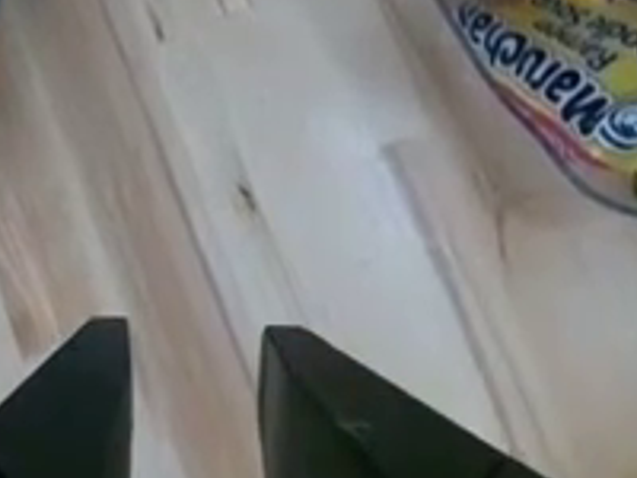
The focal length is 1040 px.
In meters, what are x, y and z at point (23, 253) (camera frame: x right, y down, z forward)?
(-0.114, 0.006, 0.389)

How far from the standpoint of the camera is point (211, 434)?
0.383 m

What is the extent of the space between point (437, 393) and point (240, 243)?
3.47 inches

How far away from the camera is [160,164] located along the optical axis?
15.54 inches

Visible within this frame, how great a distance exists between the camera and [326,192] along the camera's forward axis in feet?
1.297

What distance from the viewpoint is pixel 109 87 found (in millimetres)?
397

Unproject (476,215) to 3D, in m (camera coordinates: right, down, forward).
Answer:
(0.055, -0.009, 0.396)

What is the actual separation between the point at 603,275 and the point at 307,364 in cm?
31.8

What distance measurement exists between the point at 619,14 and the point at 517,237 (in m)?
0.097

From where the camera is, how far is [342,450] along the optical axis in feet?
0.262

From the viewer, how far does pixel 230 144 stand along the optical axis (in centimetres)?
39.6

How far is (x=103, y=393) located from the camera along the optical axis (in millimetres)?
84

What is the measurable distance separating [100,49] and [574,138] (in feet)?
0.603

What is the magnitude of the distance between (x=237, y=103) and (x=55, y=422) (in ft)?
1.076

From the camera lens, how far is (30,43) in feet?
1.308

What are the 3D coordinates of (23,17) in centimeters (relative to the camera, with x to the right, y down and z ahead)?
(-11.8, -8.9, 40.0)

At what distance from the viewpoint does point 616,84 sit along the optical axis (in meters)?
0.319

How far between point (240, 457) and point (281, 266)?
7.1 cm
